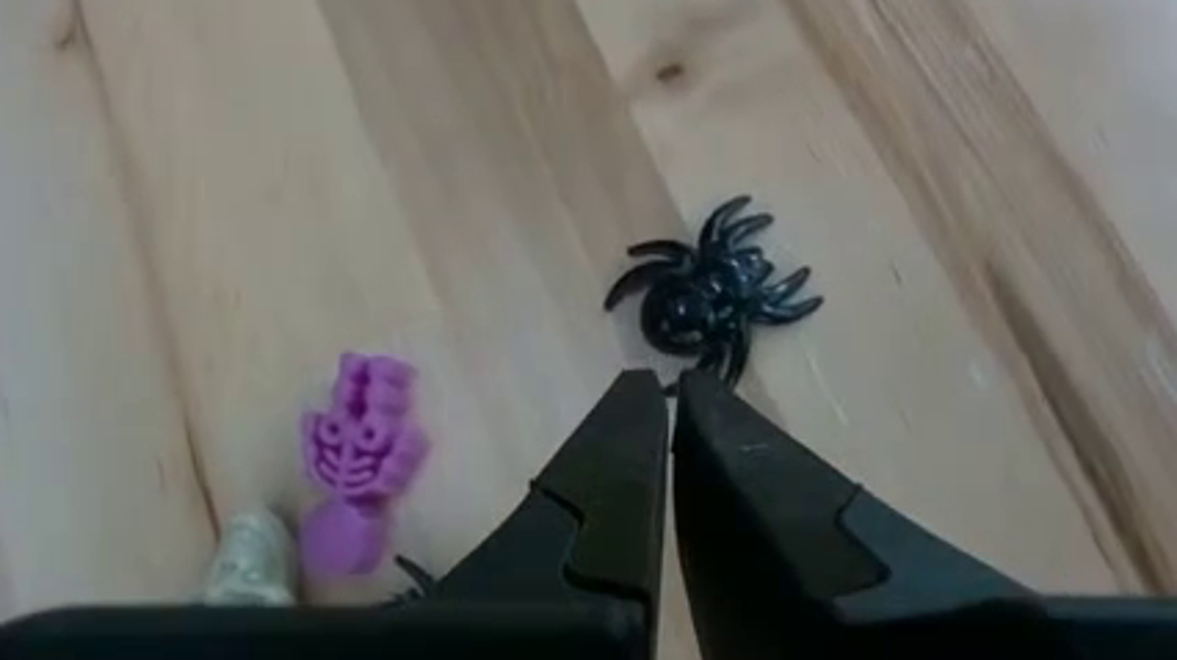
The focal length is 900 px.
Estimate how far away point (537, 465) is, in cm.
14.4
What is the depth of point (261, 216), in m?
0.16
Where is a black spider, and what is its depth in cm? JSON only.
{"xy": [714, 294], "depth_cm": 14.2}
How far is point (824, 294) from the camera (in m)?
0.14
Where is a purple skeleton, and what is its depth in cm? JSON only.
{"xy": [360, 454], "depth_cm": 14.1}
